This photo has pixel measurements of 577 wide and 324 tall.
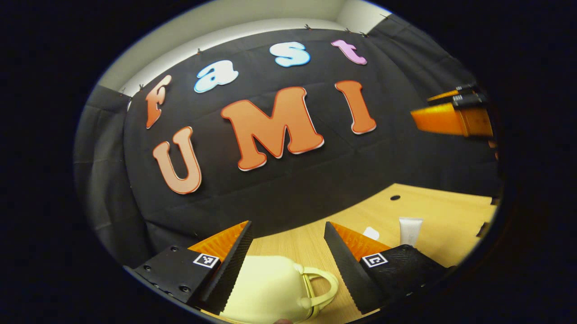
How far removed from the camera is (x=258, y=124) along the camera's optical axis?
51.8 cm

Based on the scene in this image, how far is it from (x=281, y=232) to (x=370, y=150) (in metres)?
0.60

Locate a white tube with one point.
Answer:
(410, 230)

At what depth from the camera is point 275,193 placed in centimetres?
57.1

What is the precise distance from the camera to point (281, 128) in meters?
0.53

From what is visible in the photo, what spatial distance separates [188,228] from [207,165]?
41.5 centimetres

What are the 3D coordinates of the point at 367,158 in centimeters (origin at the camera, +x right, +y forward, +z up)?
(36.8, 59.7, 2.8)

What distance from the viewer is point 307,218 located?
0.60 metres

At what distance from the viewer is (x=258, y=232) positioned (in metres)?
0.59

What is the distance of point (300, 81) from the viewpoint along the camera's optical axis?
51.5 centimetres

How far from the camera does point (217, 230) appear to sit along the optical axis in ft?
1.82

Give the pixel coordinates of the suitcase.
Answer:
(266, 288)

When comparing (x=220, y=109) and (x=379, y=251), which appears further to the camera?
(x=220, y=109)

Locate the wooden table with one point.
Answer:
(441,211)

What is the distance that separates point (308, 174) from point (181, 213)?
0.66 meters

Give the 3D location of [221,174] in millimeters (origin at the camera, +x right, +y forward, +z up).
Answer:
(-269, 529, -52)

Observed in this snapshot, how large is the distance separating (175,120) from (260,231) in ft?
2.33

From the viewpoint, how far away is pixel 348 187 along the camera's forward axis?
611 mm

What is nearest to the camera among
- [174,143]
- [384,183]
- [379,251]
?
[379,251]

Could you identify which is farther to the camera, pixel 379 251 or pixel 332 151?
pixel 332 151
